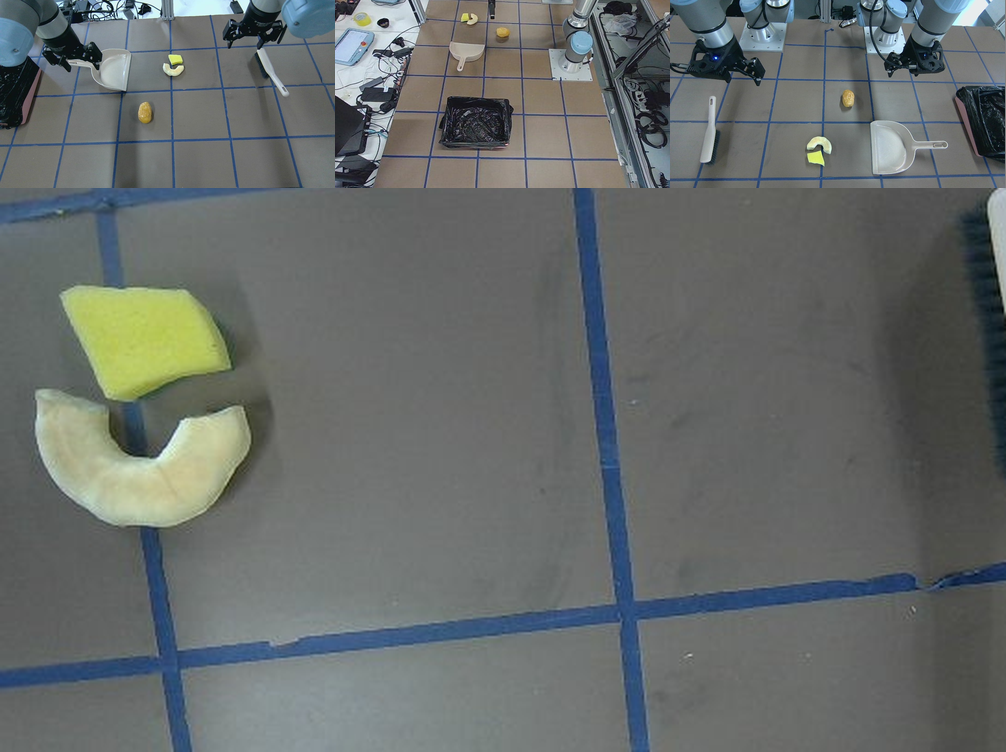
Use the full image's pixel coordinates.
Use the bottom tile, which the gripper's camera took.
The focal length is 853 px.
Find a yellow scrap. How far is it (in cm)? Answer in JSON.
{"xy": [147, 340], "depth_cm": 41.5}
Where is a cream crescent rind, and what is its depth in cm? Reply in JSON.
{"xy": [142, 465], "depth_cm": 42.4}
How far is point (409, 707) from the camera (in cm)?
45.8
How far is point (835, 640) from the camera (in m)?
0.45
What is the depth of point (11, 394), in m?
0.45
